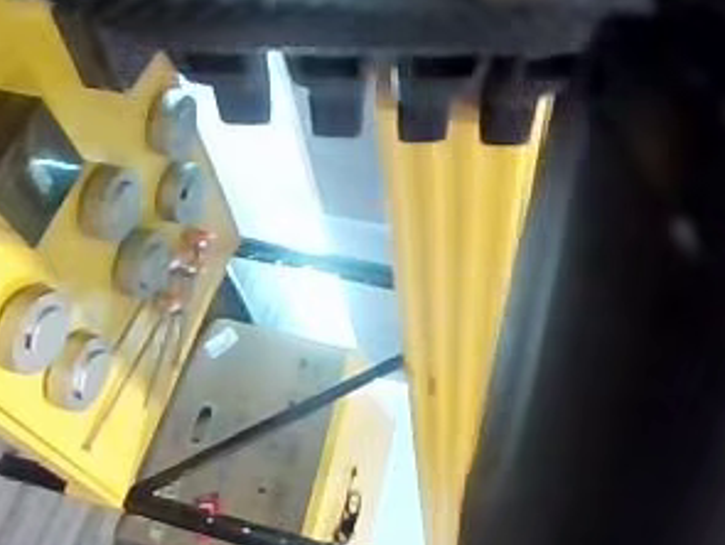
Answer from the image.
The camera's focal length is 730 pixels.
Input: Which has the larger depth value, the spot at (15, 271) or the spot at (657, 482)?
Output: The spot at (15, 271).
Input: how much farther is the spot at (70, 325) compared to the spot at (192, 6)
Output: 93.2 centimetres.
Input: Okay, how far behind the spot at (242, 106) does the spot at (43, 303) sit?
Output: 80.5 centimetres.
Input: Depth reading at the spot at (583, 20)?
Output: 5.9 centimetres.
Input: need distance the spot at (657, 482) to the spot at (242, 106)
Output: 8.1 centimetres.
